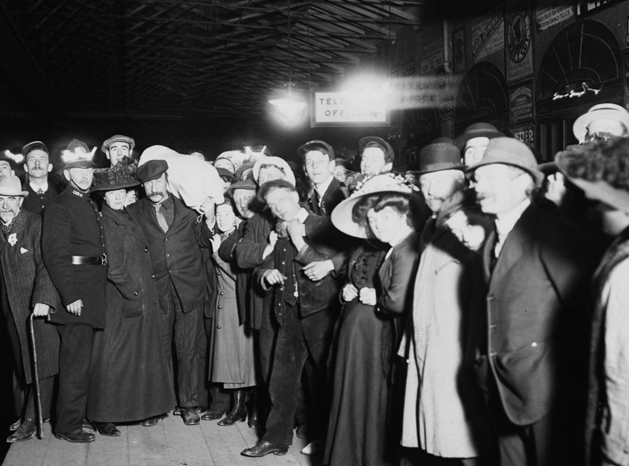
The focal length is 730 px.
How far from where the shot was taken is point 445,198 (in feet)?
11.3

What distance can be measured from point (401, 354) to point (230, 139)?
2143 cm

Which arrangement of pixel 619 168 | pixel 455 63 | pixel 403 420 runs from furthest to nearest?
1. pixel 455 63
2. pixel 403 420
3. pixel 619 168

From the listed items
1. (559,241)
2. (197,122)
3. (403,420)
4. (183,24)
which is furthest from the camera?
(197,122)

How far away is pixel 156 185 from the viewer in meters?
5.27

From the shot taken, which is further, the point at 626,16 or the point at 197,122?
the point at 197,122

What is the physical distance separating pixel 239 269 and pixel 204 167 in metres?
0.86

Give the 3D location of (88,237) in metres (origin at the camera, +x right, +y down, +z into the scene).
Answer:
(-1.53, 0.03, 5.00)

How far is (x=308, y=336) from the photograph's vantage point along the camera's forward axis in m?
4.48

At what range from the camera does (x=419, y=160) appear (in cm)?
383

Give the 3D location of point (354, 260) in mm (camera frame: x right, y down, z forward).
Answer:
(217, 153, 4020)

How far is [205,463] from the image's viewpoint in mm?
4452

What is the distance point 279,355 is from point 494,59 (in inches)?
284

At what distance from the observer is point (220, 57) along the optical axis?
16.9 metres

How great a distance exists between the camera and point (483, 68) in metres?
10.7

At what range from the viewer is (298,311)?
451cm

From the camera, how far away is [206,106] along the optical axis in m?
23.5

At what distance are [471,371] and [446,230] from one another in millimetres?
623

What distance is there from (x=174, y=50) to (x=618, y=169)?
15234mm

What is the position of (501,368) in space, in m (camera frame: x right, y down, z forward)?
(0.66, 0.48, 2.57)

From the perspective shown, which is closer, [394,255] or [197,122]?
[394,255]

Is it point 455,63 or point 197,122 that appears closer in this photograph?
point 455,63

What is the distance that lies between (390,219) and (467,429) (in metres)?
1.12
